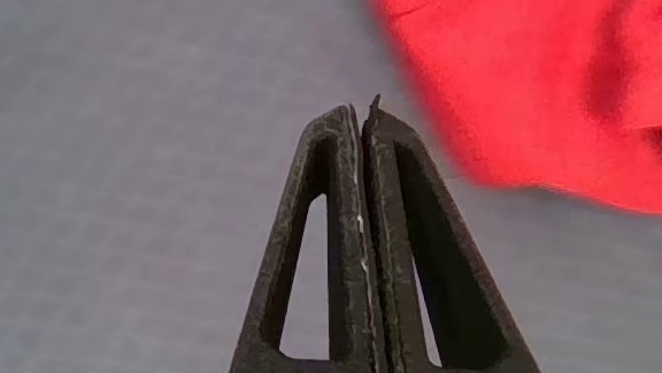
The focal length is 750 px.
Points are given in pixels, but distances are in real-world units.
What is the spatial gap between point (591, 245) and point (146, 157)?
0.427 feet

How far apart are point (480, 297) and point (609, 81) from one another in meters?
0.144

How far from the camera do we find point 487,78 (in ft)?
0.714

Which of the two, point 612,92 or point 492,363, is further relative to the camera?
point 612,92

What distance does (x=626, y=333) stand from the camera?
225mm

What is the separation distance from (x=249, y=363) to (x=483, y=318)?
2.9 cm

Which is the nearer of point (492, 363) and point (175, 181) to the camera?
point (492, 363)

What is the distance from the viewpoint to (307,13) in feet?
0.718

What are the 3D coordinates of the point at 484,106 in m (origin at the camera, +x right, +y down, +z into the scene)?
(0.042, -0.023, 0.215)

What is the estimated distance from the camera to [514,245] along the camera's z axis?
0.217 meters

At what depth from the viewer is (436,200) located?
0.344 ft

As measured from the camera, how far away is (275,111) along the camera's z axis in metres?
0.213

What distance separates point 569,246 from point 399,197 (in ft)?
0.430

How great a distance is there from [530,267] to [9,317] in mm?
142

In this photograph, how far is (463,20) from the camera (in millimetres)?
221

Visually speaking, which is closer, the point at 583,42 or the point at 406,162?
the point at 406,162

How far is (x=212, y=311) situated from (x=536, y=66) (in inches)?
4.59

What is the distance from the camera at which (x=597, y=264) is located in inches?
8.79

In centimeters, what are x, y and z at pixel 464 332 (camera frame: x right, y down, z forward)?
(1.6, 1.8, 9.4)

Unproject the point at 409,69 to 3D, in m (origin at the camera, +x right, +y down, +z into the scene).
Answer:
(0.022, -0.035, 0.223)

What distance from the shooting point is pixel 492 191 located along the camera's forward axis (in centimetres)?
21.8
